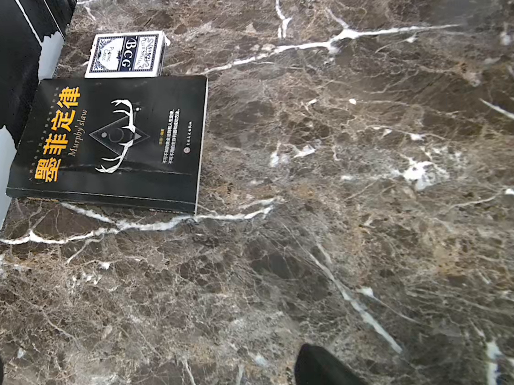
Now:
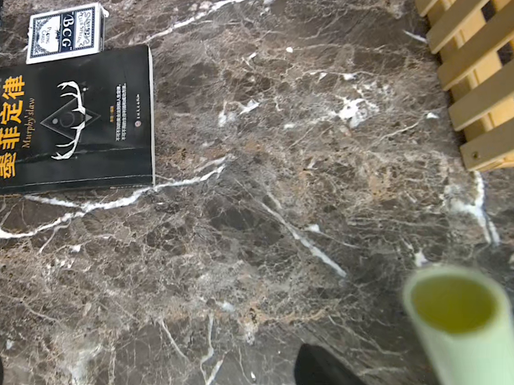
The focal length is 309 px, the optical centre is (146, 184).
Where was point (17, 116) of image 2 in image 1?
[67, 125]
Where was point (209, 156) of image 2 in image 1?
[256, 194]
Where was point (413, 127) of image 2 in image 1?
[489, 201]
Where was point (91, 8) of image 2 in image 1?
[155, 35]
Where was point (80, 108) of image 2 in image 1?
[130, 126]
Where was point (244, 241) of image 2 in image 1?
[287, 291]
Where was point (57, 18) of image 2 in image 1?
[120, 39]
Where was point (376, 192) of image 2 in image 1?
[442, 265]
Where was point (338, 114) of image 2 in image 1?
[402, 174]
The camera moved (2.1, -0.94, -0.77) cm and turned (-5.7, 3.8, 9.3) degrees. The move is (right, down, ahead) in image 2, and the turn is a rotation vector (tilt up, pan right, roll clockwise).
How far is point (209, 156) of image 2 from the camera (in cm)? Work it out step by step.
Same point in image 1: (256, 194)
Lens distortion: small
With the camera's turn undone = (256, 194) rotated by (5.7, -3.8, -9.3) degrees = (232, 147)
Disparity in x = 232 − 209 = 23 px
Pixels from centre = 232 − 146 = 86 px
Depth = (focal length × move right − pixels from centre × move ahead) ÷ disparity = (309 × 2.1 − 86 × (-0.77)) ÷ 23 = (648.9 − (-66.22)) ÷ 23 = 715.12 ÷ 23 = 31.1 cm
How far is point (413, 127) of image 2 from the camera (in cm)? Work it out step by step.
Same point in image 1: (489, 201)
Lens distortion: small
With the camera's turn undone = (489, 201) rotated by (5.7, -3.8, -9.3) degrees = (445, 119)
Disparity in x = 445 − 413 = 32 px
Pixels from centre = 445 − 146 = 299 px
Depth = (focal length × move right − pixels from centre × move ahead) ÷ disparity = (309 × 2.1 − 299 × (-0.77)) ÷ 32 = (648.9 − (-230.23)) ÷ 32 = 879.13 ÷ 32 = 27.5 cm
